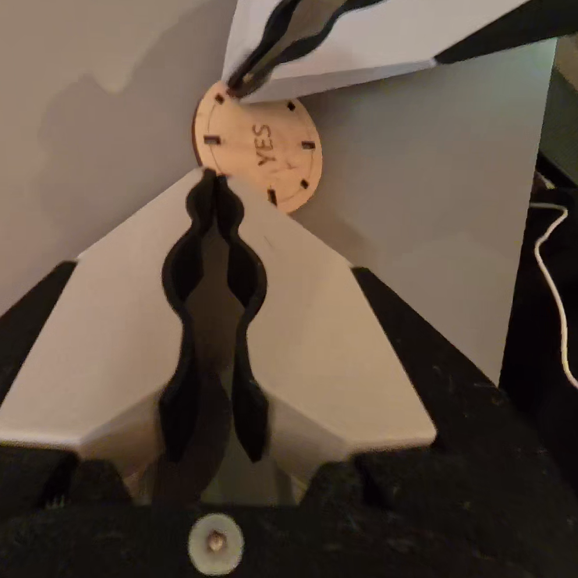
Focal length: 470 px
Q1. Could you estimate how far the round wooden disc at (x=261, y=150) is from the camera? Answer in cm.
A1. 16

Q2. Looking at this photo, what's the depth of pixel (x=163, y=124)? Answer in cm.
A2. 14

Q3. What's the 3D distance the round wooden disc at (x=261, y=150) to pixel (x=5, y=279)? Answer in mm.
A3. 92

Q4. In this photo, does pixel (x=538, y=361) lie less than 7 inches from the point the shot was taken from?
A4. No

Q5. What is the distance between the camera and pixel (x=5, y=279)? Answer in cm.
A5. 11

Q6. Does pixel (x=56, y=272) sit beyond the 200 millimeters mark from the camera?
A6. No

